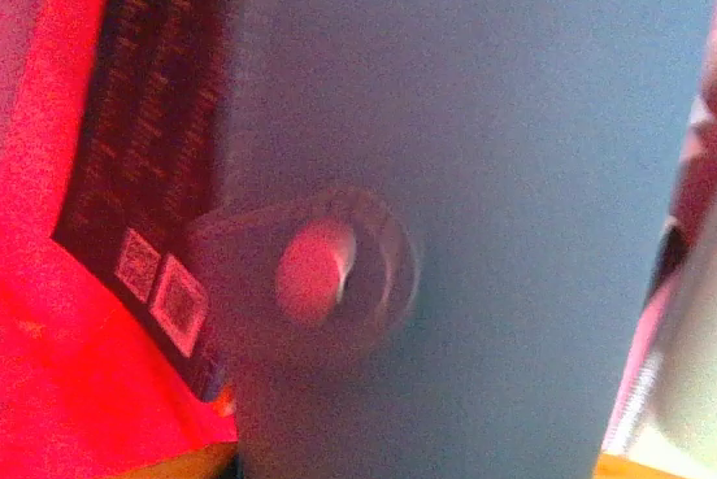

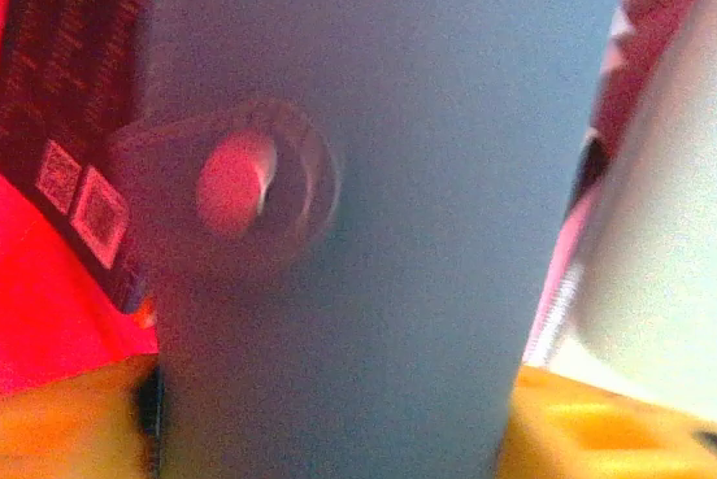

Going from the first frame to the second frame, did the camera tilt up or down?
down

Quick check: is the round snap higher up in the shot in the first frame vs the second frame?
no

